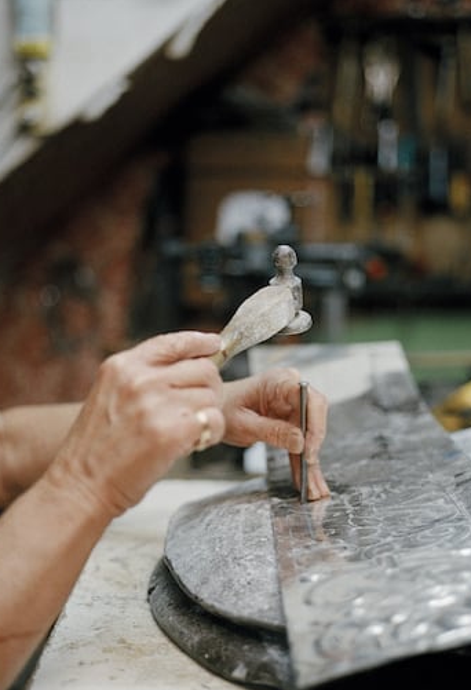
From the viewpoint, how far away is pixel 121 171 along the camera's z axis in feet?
18.2

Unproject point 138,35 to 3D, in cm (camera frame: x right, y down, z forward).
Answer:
(-38, -121, 364)

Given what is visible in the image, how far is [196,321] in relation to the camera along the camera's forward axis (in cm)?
531

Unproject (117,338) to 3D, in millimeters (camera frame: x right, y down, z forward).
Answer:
(-700, -41, 5541)

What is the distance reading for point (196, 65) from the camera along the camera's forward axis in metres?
4.62

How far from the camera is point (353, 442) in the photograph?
1.42 meters

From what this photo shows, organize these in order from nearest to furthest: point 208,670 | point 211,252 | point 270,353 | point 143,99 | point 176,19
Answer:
point 208,670 → point 270,353 → point 211,252 → point 176,19 → point 143,99

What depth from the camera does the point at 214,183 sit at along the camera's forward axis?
5366 mm

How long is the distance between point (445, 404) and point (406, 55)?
340 cm

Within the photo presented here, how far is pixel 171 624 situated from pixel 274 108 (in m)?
4.48

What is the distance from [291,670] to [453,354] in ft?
6.40

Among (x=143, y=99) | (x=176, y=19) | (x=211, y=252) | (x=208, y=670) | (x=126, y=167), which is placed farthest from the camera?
(x=126, y=167)

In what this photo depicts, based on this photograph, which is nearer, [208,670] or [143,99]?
[208,670]

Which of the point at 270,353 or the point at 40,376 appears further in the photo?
the point at 40,376

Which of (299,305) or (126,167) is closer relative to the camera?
(299,305)

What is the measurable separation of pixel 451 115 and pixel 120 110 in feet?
6.59

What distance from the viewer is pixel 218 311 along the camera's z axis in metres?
4.96

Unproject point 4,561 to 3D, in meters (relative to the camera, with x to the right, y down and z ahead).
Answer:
(-0.23, 0.21, 0.92)

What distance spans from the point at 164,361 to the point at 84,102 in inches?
113

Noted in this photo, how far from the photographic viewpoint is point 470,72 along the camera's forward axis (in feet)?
17.1

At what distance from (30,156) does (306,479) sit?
287cm

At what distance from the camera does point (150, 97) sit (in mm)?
4561

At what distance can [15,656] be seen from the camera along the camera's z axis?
91 cm
